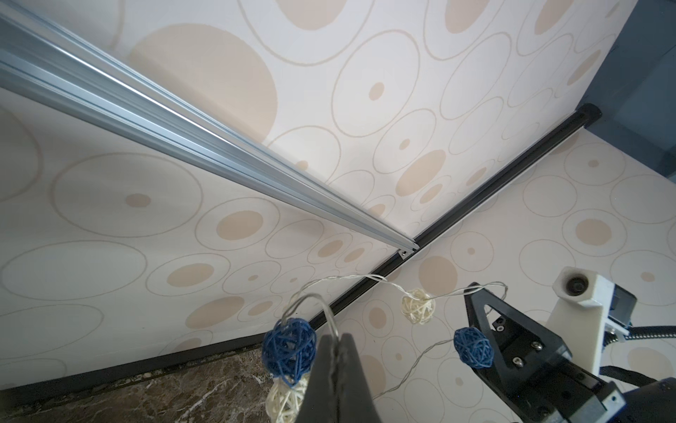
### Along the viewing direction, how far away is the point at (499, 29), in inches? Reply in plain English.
Along the camera's viewing axis, the point at (499, 29) is 10.4 in out.

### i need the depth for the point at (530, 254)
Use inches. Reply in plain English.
The point at (530, 254) sits 23.3 in from the camera.

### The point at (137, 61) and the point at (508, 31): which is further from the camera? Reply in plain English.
Comparing how far the point at (137, 61) and the point at (508, 31) are from the camera, the farther is the point at (508, 31).

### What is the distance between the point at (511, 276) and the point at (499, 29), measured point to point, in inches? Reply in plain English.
In the real scene, the point at (511, 276) and the point at (499, 29) are separated by 21.7 in, point to point.

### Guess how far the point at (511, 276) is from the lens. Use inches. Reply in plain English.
The point at (511, 276) is at a depth of 23.7 in.

